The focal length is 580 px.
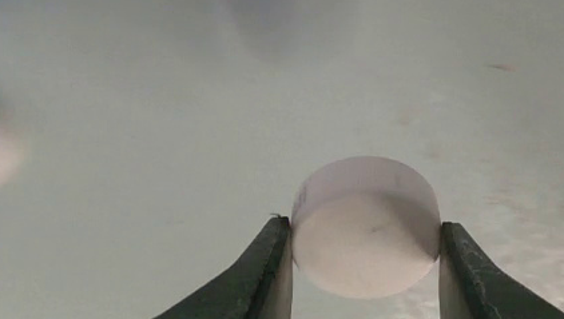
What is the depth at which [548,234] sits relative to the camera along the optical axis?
8.60 inches

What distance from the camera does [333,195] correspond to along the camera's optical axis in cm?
14.4

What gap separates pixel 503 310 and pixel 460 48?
0.119m

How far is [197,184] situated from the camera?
205mm

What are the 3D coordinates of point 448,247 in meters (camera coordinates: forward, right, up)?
(0.116, 0.035, -0.019)

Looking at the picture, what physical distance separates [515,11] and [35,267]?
0.187m

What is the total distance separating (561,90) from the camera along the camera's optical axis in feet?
0.620

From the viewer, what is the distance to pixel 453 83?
18.8 centimetres

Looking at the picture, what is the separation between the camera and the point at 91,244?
0.215 meters

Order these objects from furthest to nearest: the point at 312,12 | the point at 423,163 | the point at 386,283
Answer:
the point at 423,163 > the point at 312,12 > the point at 386,283

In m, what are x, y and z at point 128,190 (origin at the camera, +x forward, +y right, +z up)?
(0.205, -0.050, -0.010)

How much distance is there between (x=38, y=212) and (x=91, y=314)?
47mm

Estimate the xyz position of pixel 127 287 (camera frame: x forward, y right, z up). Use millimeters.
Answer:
(224, -56, -47)

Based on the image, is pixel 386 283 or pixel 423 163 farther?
pixel 423 163

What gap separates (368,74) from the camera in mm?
186

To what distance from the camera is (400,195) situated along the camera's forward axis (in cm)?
14.0

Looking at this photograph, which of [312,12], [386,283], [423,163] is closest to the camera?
[386,283]

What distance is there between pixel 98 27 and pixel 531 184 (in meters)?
0.158

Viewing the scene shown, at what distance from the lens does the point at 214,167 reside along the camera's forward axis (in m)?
0.201

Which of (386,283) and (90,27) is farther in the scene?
(90,27)

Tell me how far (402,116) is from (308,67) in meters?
0.037

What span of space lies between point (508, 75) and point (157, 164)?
0.401ft
